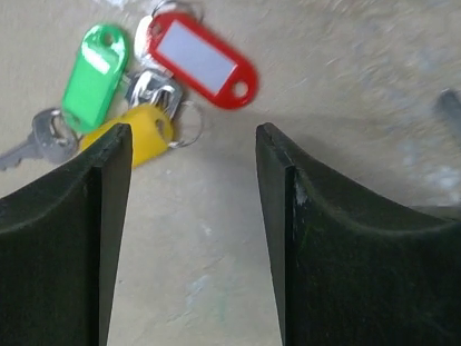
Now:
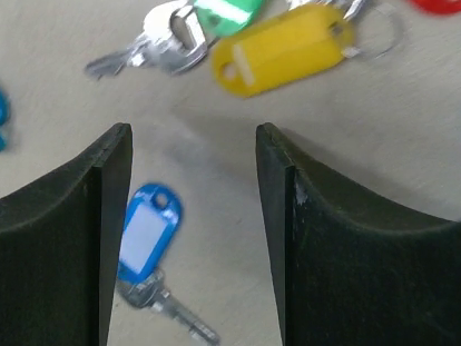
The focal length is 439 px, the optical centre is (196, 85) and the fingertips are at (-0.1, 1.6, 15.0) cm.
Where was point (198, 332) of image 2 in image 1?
out of view
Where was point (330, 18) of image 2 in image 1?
[155, 116]
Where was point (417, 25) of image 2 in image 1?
[216, 118]
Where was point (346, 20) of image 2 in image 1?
[165, 118]
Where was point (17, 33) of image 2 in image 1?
out of view
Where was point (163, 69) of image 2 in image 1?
[49, 160]
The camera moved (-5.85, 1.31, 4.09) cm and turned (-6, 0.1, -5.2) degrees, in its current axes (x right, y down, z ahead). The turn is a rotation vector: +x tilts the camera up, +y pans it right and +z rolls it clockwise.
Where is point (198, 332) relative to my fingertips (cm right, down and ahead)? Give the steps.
Match in image 1: out of view, so can't triangulate
Depth ≈ 18.3 cm
Right of the camera = (x - centre x) · depth / focal length = (198 - 196) · 18.3 / 439 = 0.1 cm
Down from the camera = (y - centre y) · depth / focal length = (332 - 85) · 18.3 / 439 = 10.3 cm
From the fingertips = (right, down, depth) - fingertips = (0.1, 10.3, 18.3) - (-0.1, 1.6, 15.0) = (0.2, 8.7, 3.3) cm
Between the fingers? no
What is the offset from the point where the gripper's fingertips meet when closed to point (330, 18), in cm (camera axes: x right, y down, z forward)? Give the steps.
Match in image 1: (155, 116)
Lens distortion: small
Without the rotation = (155, 116) rotated by (6, -0.1, 5.2) degrees = (154, 66)
Shift in x = 154 - 330 = -176 px
Pixels from centre = 154 - 196 = -42 px
Depth = (focal length · move right - pixels from centre · move ahead) / shift = (439 · (-5.85) - (-42) · 4.09) / (-176) = (-2568.15 - (-171.78)) / (-176) = -2396.37 / (-176) = 13.6 cm
Right of the camera = (x - centre x) · depth / focal length = (330 - 196) · 13.6 / 439 = 4.2 cm
Down from the camera = (y - centre y) · depth / focal length = (18 - 85) · 13.6 / 439 = -2.1 cm
From the fingertips = (right, down, depth) - fingertips = (4.2, -2.1, 13.6) - (-0.1, 1.6, 15.0) = (4.3, -3.7, -1.4) cm
Between the fingers? no
